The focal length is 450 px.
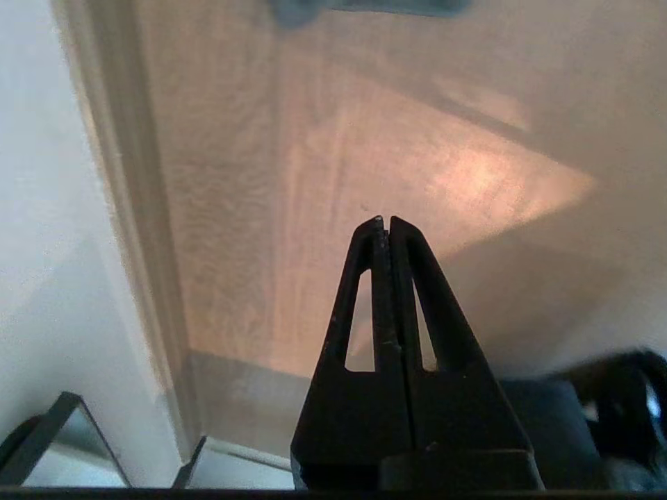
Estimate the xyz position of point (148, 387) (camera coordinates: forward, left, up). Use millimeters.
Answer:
(659, 268, -199)

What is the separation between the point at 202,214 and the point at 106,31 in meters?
0.21

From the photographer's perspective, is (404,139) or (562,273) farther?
(562,273)

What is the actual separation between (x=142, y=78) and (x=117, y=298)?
24.1 centimetres

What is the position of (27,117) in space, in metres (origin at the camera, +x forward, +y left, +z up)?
(0.314, 0.209, 0.091)

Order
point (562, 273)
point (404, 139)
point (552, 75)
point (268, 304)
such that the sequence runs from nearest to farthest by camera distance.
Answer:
1. point (552, 75)
2. point (404, 139)
3. point (562, 273)
4. point (268, 304)

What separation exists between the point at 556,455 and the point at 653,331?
0.645 ft

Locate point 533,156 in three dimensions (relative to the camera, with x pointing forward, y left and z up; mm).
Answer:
(392, -175, 82)

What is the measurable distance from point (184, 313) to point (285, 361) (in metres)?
0.17

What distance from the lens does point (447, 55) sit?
0.35 metres

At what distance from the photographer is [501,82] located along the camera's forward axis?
35.6 cm

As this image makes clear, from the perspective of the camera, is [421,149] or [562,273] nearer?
[421,149]

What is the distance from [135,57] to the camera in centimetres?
39.4

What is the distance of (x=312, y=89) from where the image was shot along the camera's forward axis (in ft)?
1.28

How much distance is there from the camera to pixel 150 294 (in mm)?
553

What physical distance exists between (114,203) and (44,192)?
0.282 ft

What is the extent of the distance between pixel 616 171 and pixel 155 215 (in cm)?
45.8

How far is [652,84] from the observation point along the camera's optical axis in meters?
0.33

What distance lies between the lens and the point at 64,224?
1.273ft

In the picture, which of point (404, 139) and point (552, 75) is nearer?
point (552, 75)

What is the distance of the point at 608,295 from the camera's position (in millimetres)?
480

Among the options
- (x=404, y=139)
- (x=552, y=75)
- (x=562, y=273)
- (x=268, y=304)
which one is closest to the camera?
(x=552, y=75)

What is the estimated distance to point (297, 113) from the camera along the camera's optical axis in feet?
1.35
